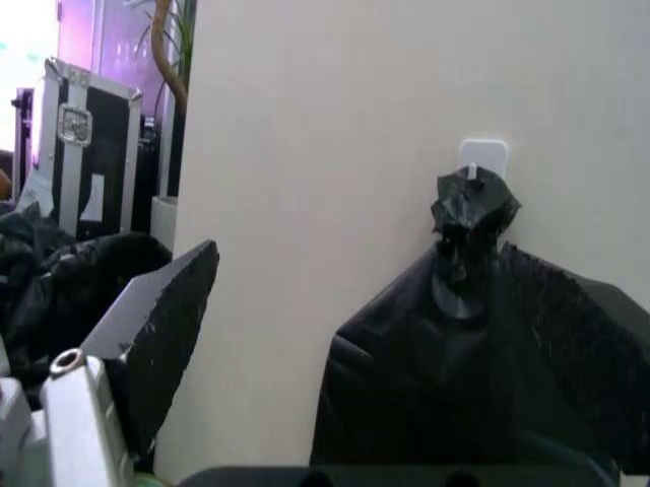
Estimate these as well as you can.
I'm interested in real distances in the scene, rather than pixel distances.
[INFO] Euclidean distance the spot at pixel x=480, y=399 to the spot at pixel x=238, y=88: 52.7 centimetres.
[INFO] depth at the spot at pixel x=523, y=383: 30.9 centimetres.
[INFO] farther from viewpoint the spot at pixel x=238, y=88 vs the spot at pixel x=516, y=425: The spot at pixel x=238, y=88.
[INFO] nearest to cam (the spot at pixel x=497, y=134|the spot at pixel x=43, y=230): The spot at pixel x=497, y=134.
